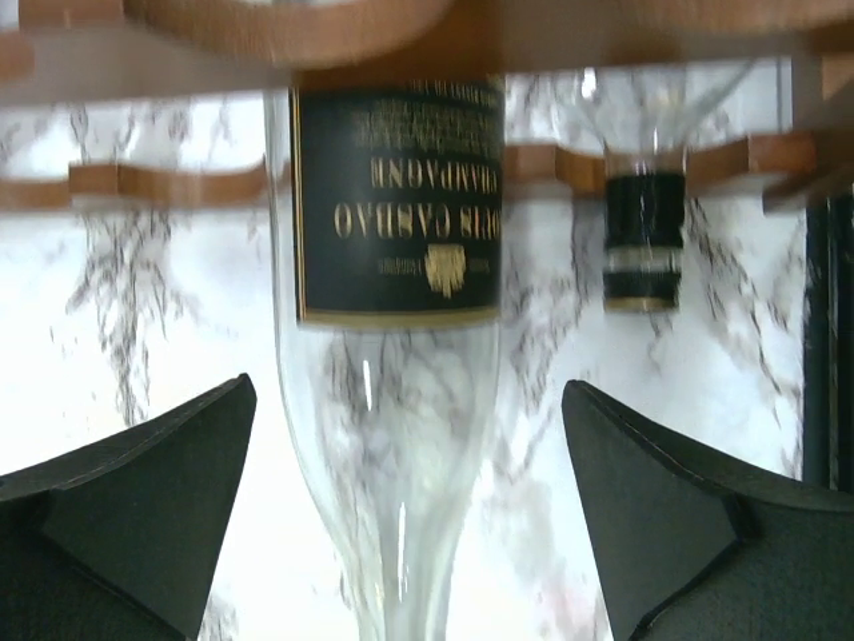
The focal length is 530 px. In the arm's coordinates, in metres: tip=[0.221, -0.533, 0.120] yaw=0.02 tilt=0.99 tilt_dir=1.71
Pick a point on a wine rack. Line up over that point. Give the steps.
Wine rack: at (75, 50)
Spot straight below the gripper: (452, 388)
Offset right in the image: about -0.070 m
Offset up in the image: about 0.081 m
Image right, in the arm's axes = (cos(yaw), sin(yaw)) = (cos(0.02), sin(0.02)) = (1.000, 0.020)
Image up, in the arm's axes = (-sin(yaw), cos(yaw)) = (-0.020, 1.000)
Move = offset right * image right + offset up * image up = -0.070 * (1.000, 0.020) + 0.081 * (-0.020, 1.000) = (-0.072, 0.080) m
New position = tip + move = (0.221, -0.533) + (-0.072, 0.080) = (0.149, -0.453) m
Distance to move = sqrt((-0.072)^2 + 0.080^2) = 0.108 m
Lined up to begin with (within 0.02 m)? 0.108 >= 0.02, so no
